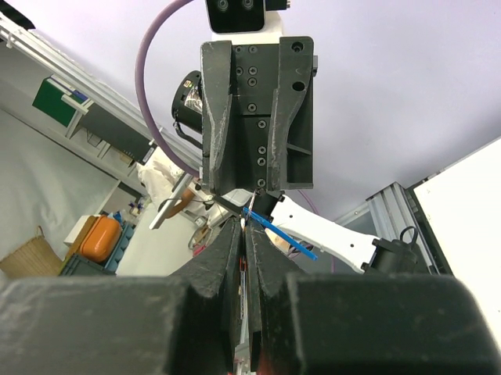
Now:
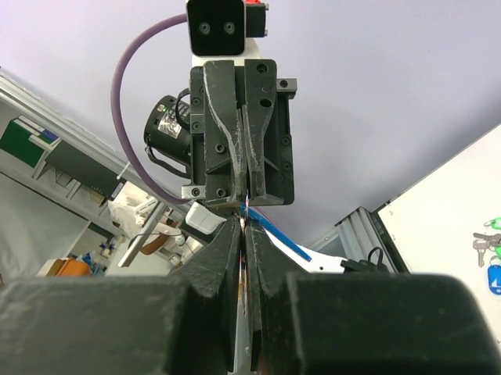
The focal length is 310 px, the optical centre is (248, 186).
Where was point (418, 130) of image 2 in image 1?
[469, 104]
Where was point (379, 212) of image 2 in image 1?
[415, 189]
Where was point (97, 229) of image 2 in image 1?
[126, 188]
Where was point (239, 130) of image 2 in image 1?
moved
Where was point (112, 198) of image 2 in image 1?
[143, 163]
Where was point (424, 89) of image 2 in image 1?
[483, 57]
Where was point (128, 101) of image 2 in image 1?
[161, 65]
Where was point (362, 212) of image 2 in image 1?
[397, 188]
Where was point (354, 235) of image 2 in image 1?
[386, 211]
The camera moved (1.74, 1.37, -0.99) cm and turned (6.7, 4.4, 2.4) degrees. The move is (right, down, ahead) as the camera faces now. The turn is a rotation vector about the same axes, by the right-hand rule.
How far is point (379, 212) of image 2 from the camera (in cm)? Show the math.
Same point in image 1: (415, 189)
Lens distortion: small
With the camera's turn undone = (415, 189) rotated by (-6.7, -4.4, -2.4) degrees = (387, 218)
Parallax in x = 387 - 379 = 8 px, too small to triangulate
Depth ≈ 76.0 cm
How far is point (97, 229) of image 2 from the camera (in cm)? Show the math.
Same point in image 1: (126, 188)
Lens distortion: small
With the camera's turn undone = (126, 188) rotated by (-6.7, -4.4, -2.4) degrees = (97, 231)
Parallax in y = 231 - 229 = 2 px, too small to triangulate
Depth ≈ 302.1 cm
